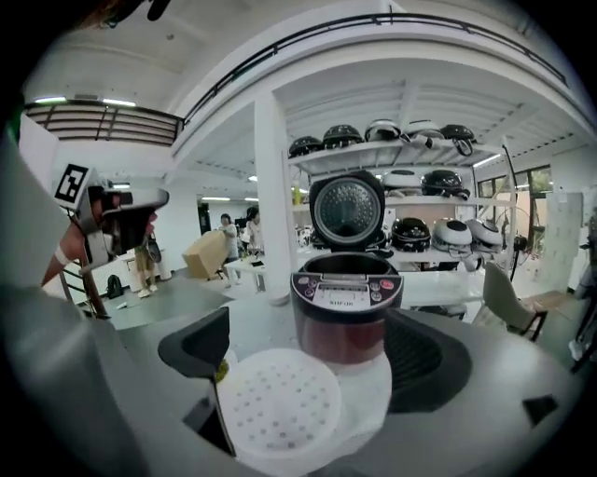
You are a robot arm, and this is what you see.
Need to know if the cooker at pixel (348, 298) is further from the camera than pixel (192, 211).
No.
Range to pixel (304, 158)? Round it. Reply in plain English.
Pixel (304, 158) appears at a camera distance of 109 centimetres.
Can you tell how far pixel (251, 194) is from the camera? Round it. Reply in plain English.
Looking through the camera, pixel (251, 194) is about 572 centimetres away.
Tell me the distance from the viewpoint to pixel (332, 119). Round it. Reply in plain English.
The z-distance from the camera to pixel (332, 119) is 180 centimetres.
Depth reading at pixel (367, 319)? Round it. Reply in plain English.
The depth of pixel (367, 319) is 18 centimetres.
